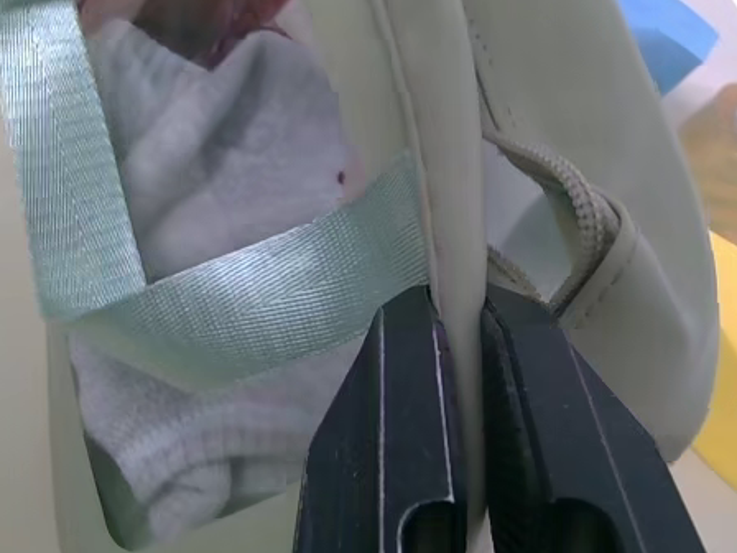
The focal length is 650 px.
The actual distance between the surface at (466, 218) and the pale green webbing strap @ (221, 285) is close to 5 cm.
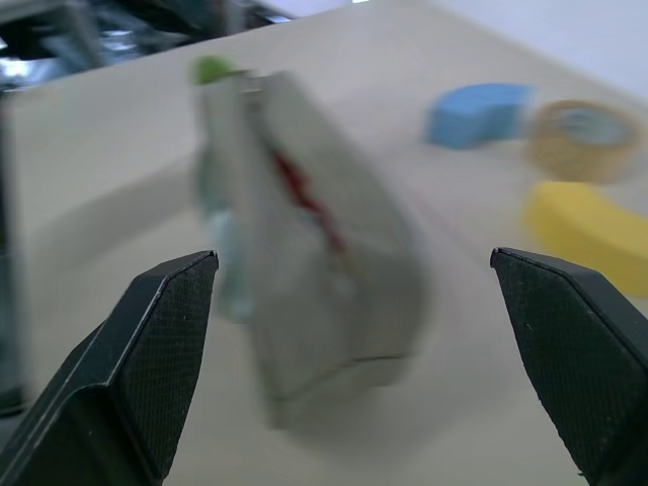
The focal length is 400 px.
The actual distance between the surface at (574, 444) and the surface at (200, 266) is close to 8 cm.
